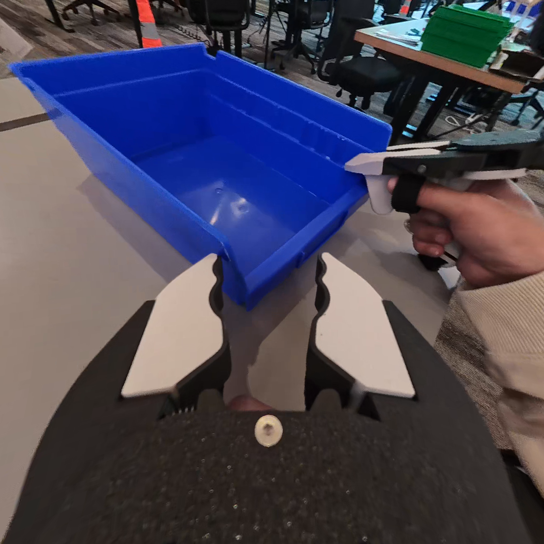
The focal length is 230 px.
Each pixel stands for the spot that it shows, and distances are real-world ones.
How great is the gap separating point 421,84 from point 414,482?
5.147ft

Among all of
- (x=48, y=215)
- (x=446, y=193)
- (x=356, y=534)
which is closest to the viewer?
(x=356, y=534)

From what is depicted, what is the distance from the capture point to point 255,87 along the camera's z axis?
0.285 m

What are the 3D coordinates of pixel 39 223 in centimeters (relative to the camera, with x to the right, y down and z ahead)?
(-23.8, -5.0, 23.4)

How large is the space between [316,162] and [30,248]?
1.022 ft

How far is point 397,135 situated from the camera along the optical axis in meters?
1.286

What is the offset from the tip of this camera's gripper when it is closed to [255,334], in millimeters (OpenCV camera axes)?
(-13, 63, 51)

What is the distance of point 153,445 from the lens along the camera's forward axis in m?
0.047

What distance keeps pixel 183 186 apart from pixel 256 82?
156 millimetres

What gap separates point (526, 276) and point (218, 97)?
1.313ft

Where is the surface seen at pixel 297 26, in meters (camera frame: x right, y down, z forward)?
(0.298, -2.826, 2.627)

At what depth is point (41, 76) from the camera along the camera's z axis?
8.31 inches

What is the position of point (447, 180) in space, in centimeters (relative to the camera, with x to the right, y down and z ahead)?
(14.7, -7.7, 19.1)

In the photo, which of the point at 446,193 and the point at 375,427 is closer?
the point at 375,427

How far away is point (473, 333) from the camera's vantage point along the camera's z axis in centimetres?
105.4

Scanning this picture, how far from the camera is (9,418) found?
14.6 cm

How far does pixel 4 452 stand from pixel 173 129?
0.367 metres

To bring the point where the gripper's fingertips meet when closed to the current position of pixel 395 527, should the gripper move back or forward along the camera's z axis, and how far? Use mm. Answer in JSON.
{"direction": "back", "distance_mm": 106}

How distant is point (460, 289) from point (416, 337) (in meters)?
0.203

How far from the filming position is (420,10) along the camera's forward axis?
399.1cm

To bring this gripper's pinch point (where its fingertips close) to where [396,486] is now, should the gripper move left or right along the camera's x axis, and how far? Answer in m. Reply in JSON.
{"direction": "right", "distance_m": 0.024}

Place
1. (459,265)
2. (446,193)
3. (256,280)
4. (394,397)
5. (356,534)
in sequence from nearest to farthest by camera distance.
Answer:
(356,534), (394,397), (256,280), (446,193), (459,265)

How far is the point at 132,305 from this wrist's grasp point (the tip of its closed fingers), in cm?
13.6

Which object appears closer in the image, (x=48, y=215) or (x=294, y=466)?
(x=294, y=466)

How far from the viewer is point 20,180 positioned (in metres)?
0.265

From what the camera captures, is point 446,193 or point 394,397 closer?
point 394,397

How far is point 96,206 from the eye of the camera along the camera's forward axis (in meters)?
0.255
